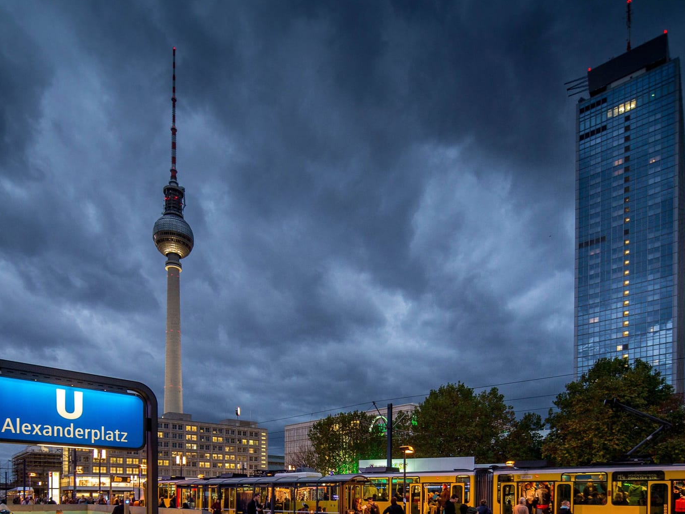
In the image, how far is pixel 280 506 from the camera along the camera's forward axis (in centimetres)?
3061

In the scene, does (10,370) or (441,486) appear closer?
(10,370)

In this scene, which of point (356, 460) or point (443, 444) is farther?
point (356, 460)

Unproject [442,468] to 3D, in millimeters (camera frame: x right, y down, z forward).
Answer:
(5973, 12766, 32606)

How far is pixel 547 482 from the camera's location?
73.3ft

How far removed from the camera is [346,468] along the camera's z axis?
66874mm

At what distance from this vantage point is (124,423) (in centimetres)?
1570

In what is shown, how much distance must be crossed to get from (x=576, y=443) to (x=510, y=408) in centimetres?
1549

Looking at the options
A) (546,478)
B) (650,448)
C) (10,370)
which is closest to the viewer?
(10,370)

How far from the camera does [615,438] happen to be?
3865 cm

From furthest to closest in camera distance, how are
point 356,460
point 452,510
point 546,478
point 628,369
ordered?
point 356,460, point 628,369, point 546,478, point 452,510

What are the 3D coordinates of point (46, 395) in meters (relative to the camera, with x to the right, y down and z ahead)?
(-7.84, 3.70, 14.18)

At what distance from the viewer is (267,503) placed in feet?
104

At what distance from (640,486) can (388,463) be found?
16.4 metres

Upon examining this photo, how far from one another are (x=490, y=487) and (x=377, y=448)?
47025 millimetres

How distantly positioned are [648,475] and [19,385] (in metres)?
20.5

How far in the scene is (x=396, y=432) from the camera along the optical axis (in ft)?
227

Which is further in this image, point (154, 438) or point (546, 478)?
point (546, 478)

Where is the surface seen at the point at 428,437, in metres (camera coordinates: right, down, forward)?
(8.77, 18.58, 55.60)

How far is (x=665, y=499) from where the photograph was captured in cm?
1911

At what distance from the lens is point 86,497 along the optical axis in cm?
7179

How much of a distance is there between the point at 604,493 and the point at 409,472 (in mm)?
10036

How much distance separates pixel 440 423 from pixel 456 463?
76.5ft
